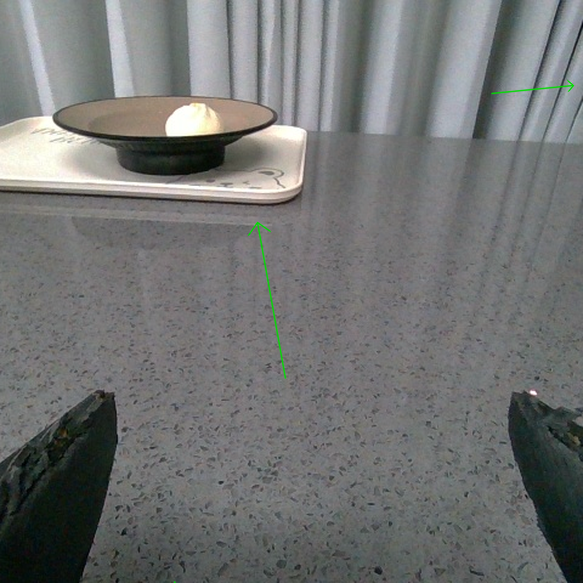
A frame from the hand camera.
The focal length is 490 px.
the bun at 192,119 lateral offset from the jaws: Left by 3.1 inches
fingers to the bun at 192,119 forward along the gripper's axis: 16.4 inches
